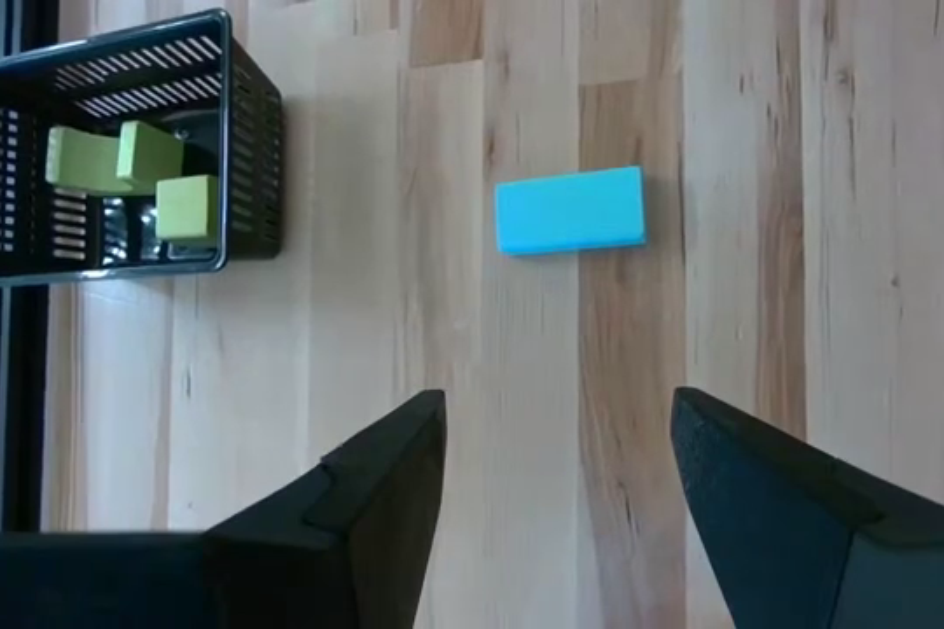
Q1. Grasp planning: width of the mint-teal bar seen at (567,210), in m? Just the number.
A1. 0.031

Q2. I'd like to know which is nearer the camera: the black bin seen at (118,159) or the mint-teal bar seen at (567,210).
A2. mint-teal bar

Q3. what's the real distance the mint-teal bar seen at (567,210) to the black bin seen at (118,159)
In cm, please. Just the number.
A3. 24.7

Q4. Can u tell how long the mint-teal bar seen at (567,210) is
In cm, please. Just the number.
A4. 6.1

